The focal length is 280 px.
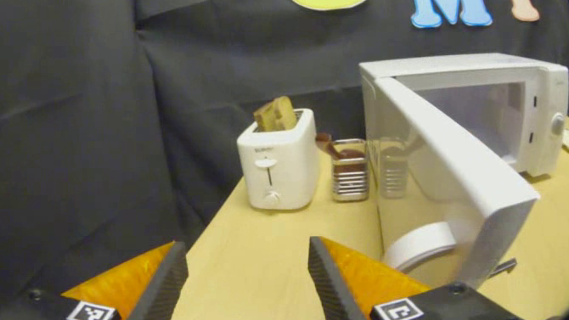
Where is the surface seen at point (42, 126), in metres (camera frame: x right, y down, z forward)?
(-0.553, -0.066, 0.439)

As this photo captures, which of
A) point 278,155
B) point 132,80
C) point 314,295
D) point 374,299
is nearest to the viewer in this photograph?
point 374,299

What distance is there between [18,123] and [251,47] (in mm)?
686

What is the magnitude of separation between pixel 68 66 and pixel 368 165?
75.3cm

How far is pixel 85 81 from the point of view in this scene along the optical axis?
0.535 meters

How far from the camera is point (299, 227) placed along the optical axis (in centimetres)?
49.4

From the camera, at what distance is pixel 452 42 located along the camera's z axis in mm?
716

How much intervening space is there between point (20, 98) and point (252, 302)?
25.80 inches

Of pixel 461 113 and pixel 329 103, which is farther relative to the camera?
pixel 329 103

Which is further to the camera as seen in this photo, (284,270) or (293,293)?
(284,270)

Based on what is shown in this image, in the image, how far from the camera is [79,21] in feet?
1.555

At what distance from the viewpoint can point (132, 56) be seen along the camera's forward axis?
2.202 feet

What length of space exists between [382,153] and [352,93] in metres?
0.436

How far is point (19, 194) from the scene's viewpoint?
15.22 inches

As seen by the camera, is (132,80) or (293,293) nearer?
(293,293)

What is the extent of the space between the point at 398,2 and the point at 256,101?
0.608 metres

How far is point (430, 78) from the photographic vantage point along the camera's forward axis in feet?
1.246

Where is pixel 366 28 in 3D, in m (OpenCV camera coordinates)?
(0.269, -0.445, 0.720)

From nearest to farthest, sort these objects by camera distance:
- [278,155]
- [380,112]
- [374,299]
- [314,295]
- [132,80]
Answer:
[374,299]
[314,295]
[380,112]
[278,155]
[132,80]

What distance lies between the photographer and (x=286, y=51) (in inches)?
29.41

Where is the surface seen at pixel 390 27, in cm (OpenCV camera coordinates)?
(35.3, -45.3, 71.7)

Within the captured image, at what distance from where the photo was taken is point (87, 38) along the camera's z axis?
51.4 centimetres

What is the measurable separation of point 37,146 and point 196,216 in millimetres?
673
